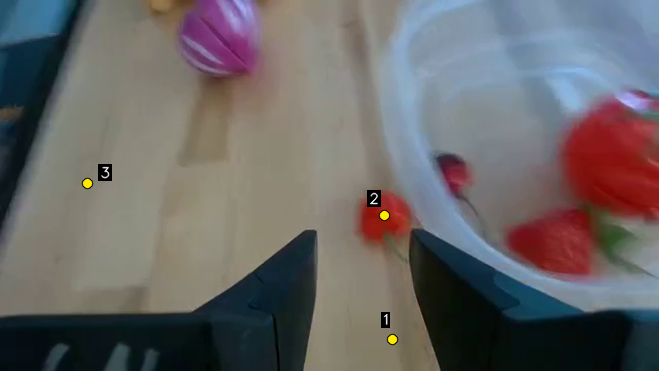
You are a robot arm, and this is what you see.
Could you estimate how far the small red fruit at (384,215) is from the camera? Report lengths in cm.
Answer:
It's roughly 16.1 cm from the lens.
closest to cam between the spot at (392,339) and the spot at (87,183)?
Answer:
Should be the spot at (392,339).
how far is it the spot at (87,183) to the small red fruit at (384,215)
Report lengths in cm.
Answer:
roughly 18.1 cm
